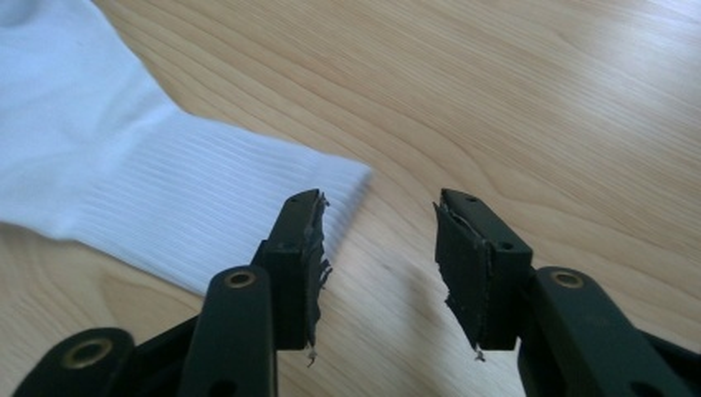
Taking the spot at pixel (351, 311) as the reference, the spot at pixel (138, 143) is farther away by 0.04 m.
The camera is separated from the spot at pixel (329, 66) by 0.19 m.
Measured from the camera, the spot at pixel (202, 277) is 0.13 m away.
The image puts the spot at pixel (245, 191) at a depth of 0.15 m.
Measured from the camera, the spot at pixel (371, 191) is 0.15 m away.
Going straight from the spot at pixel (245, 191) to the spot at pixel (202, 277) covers 0.04 m.
